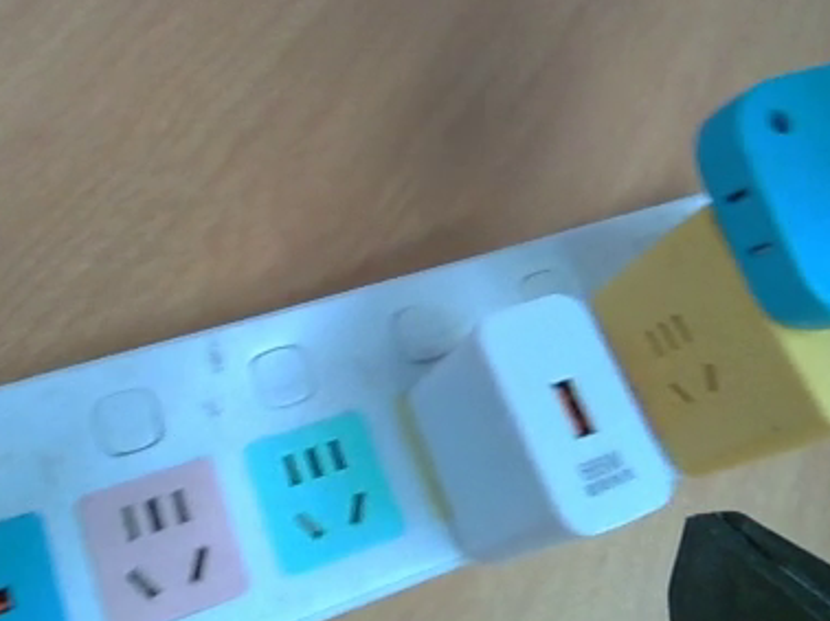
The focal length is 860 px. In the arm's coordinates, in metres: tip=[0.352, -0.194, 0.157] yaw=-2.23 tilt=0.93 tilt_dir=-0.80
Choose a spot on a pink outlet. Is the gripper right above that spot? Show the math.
Pink outlet: at (161, 543)
Spot straight below the gripper: (219, 618)
Error right in the picture ≈ -0.015 m
Error up in the picture ≈ 0.016 m
Picture right, in the arm's axes = (cos(yaw), sin(yaw)) = (cos(-2.23), sin(-2.23)) = (-0.612, -0.790)
Picture up, in the arm's axes = (-sin(yaw), cos(yaw)) = (0.790, -0.612)
Move = error right × picture right + error up × picture up = -0.015 × (-0.612, -0.790) + 0.016 × (0.790, -0.612) = (0.022, 0.002) m
New position = tip + move = (0.352, -0.194) + (0.022, 0.002) = (0.374, -0.192) m
Length of the move = √(0.022² + 0.002²) = 0.022 m
Lined up (within 0.02 m)? 0.022 ≥ 0.02, so no
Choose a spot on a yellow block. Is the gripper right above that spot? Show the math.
Yellow block: at (736, 389)
Spot straight below the gripper: (219, 618)
Error right in the picture ≈ 0.118 m
Error up in the picture ≈ 0.051 m
Picture right, in the arm's axes = (cos(yaw), sin(yaw)) = (cos(-2.23), sin(-2.23)) = (-0.612, -0.790)
Picture up, in the arm's axes = (-sin(yaw), cos(yaw)) = (0.790, -0.612)
Move = error right × picture right + error up × picture up = 0.118 × (-0.612, -0.790) + 0.051 × (0.790, -0.612) = (-0.032, -0.124) m
New position = tip + move = (0.352, -0.194) + (-0.032, -0.124) = (0.320, -0.318) m
Length of the move = √((-0.032)² + (-0.124)²) = 0.128 m
Lined up (within 0.02 m)? 0.128 ≥ 0.02, so no
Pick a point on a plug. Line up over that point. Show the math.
Plug: at (545, 455)
Spot straight below the gripper: (219, 618)
Error right in the picture ≈ 0.061 m
Error up in the picture ≈ 0.029 m
Picture right, in the arm's axes = (cos(yaw), sin(yaw)) = (cos(-2.23), sin(-2.23)) = (-0.612, -0.790)
Picture up, in the arm's axes = (-sin(yaw), cos(yaw)) = (0.790, -0.612)
Move = error right × picture right + error up × picture up = 0.061 × (-0.612, -0.790) + 0.029 × (0.790, -0.612) = (-0.014, -0.066) m
New position = tip + move = (0.352, -0.194) + (-0.014, -0.066) = (0.338, -0.260) m
Length of the move = √((-0.014)² + (-0.066)²) = 0.067 m
Lined up before moving (within 0.02 m)? 0.067 ≥ 0.02, so no
